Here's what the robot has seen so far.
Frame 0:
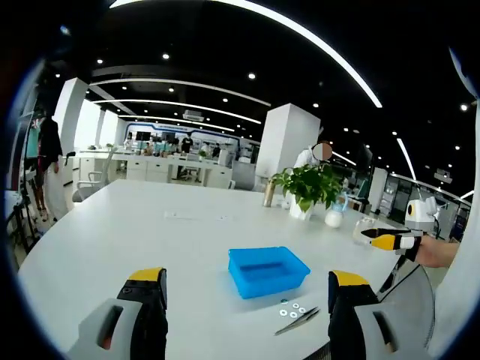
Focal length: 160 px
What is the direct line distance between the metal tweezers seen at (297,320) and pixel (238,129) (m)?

5.45 m

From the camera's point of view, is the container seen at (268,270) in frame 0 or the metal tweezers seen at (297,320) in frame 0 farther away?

the container

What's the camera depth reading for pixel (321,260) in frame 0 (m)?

0.46 m

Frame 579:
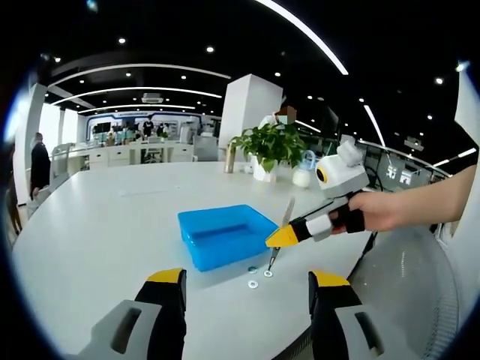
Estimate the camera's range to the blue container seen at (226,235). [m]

0.34 m

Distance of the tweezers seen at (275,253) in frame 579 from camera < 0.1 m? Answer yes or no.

no

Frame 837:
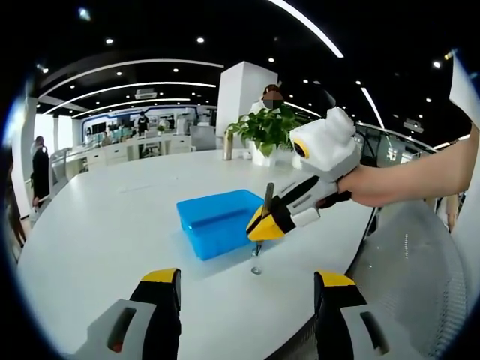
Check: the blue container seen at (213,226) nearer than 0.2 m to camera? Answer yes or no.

no

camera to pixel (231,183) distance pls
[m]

0.56 m

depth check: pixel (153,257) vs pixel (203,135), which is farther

pixel (203,135)

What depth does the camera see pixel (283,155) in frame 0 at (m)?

3.02 m

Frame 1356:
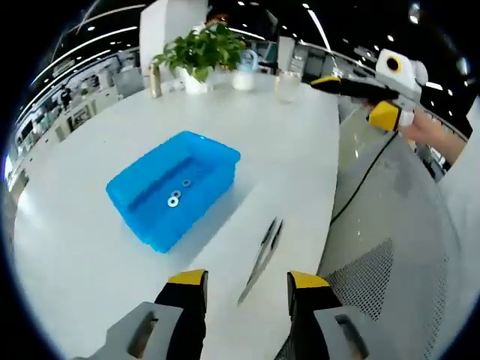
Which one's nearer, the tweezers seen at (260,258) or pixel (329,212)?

the tweezers seen at (260,258)

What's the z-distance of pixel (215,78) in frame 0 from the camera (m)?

2.54 m

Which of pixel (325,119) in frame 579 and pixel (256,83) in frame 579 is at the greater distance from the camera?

pixel (256,83) in frame 579

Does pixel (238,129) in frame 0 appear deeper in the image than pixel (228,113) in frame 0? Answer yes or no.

yes

